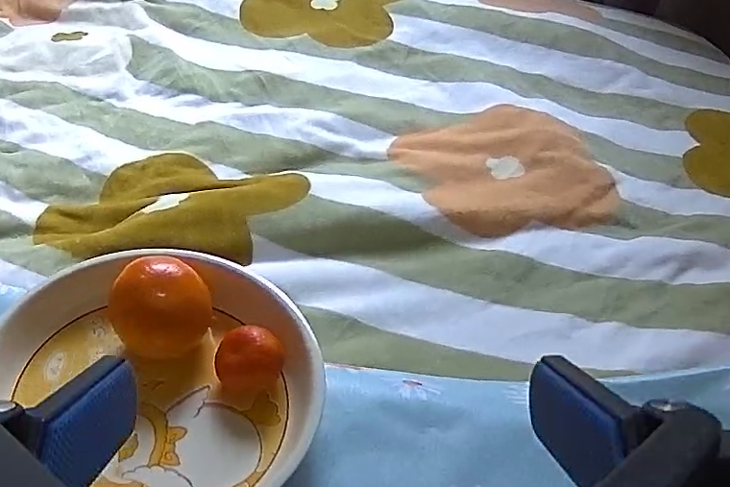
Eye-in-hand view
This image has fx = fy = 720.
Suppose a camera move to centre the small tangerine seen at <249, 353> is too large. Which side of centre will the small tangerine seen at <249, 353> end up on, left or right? right
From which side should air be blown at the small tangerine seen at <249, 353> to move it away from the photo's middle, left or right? right
